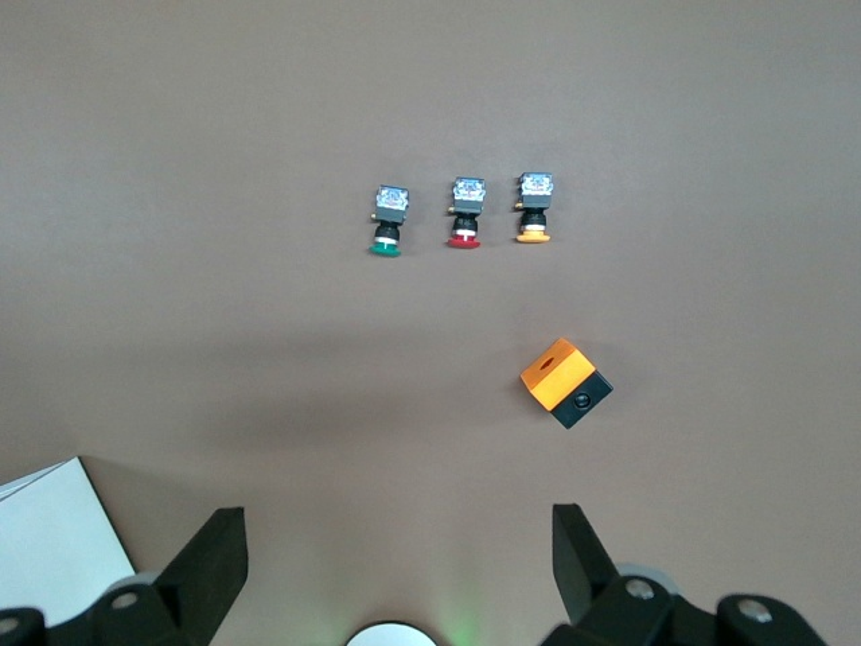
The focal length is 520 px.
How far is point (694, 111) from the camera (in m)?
0.61
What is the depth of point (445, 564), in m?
0.71
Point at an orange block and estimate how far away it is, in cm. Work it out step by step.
Position in the image: (560, 369)
Endpoints: (533, 394), (580, 351)
Apparent size = √((580 − 533)² + (394 − 351)²) = 64 px
Physical size ≈ 7.2 cm
Depth = focal length × physical size ÷ apparent size = 520 × 7.2 ÷ 64 = 58.5 cm
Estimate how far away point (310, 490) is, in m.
0.69
